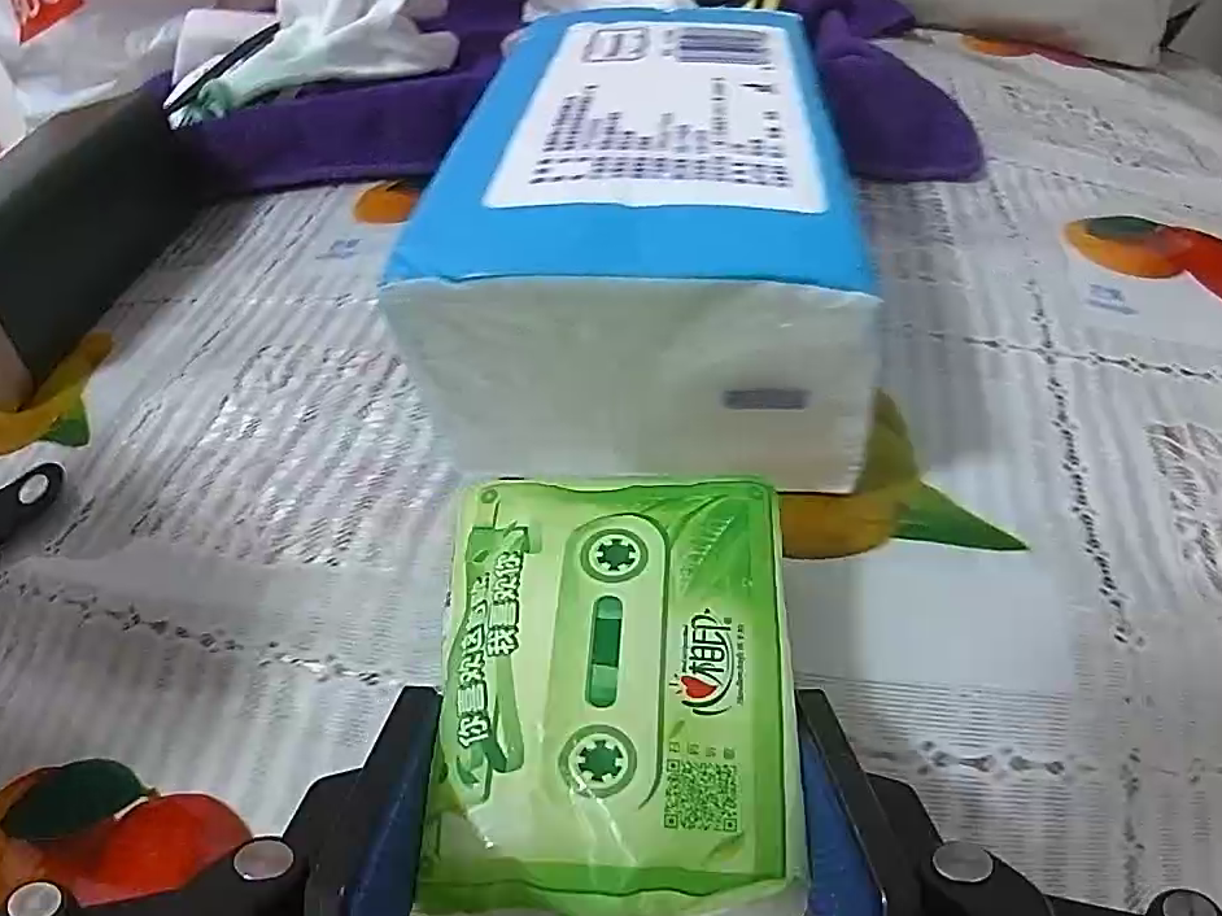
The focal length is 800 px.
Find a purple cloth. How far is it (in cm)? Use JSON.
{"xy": [903, 127], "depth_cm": 24.3}
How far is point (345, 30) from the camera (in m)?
0.296
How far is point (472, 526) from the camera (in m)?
0.126
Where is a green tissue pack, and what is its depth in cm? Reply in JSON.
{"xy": [614, 777], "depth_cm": 9.8}
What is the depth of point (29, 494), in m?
0.181
